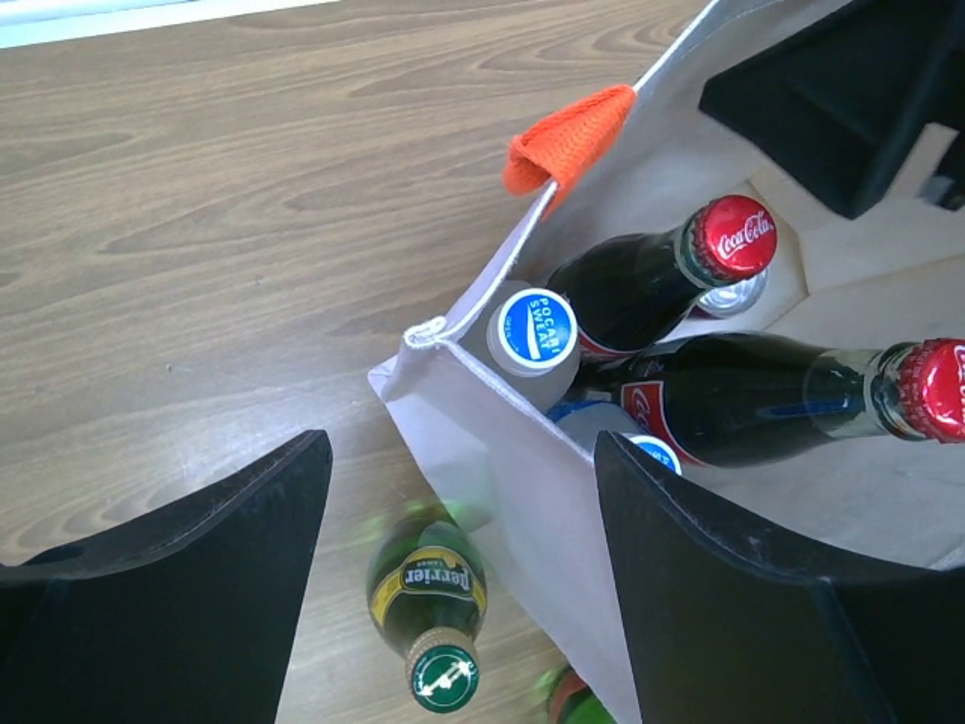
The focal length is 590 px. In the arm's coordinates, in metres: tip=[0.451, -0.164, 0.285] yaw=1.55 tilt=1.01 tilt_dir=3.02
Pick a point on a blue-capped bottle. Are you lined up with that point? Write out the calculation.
Blue-capped bottle: pixel (523, 338)
Where the gripper would land if it went straight down: (413, 443)
Gap right in the image ≈ 0.028 m
Gap up in the image ≈ 0.037 m
Image right, in the arm's axes = (cos(yaw), sin(yaw)) = (cos(1.55), sin(1.55)) = (0.021, 1.000)
Image up, in the arm's axes = (-sin(yaw), cos(yaw)) = (-1.000, 0.021)
Move = gap right × image right + gap up × image up = 0.028 × (0.021, 1.000) + 0.037 × (-1.000, 0.021) = (-0.036, 0.029) m
Goal = tip + move = (0.451, -0.164) + (-0.036, 0.029) = (0.415, -0.135) m
Length of the move = √((-0.036)² + 0.029²) = 0.046 m
Lined up (within 0.02 m)? 0.046 ≥ 0.02, so no
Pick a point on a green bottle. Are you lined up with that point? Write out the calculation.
Green bottle: pixel (427, 579)
Where the gripper would land if it went straight down: (413, 443)
Gap right in the image ≈ 0.001 m
Gap up in the image ≈ -0.064 m
Image right, in the arm's axes = (cos(yaw), sin(yaw)) = (cos(1.55), sin(1.55)) = (0.021, 1.000)
Image up, in the arm's axes = (-sin(yaw), cos(yaw)) = (-1.000, 0.021)
Move = gap right × image right + gap up × image up = 0.001 × (0.021, 1.000) + (-0.064) × (-1.000, 0.021) = (0.064, 0.000) m
Goal = tip + move = (0.451, -0.164) + (0.064, 0.000) = (0.515, -0.164) m
Length of the move = √(0.064² + 0.000²) = 0.064 m
Lined up (within 0.02 m)? 0.064 ≥ 0.02, so no
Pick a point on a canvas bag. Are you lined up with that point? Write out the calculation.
Canvas bag: pixel (869, 282)
Where the gripper would land if it went straight down: (413, 443)
Gap right in the image ≈ 0.294 m
Gap up in the image ≈ 0.105 m
Image right, in the arm's axes = (cos(yaw), sin(yaw)) = (cos(1.55), sin(1.55)) = (0.021, 1.000)
Image up, in the arm's axes = (-sin(yaw), cos(yaw)) = (-1.000, 0.021)
Move = gap right × image right + gap up × image up = 0.294 × (0.021, 1.000) + 0.105 × (-1.000, 0.021) = (-0.099, 0.296) m
Goal = tip + move = (0.451, -0.164) + (-0.099, 0.296) = (0.352, 0.132) m
Length of the move = √((-0.099)² + 0.296²) = 0.312 m
Lined up (within 0.02 m)? 0.312 ≥ 0.02, so no
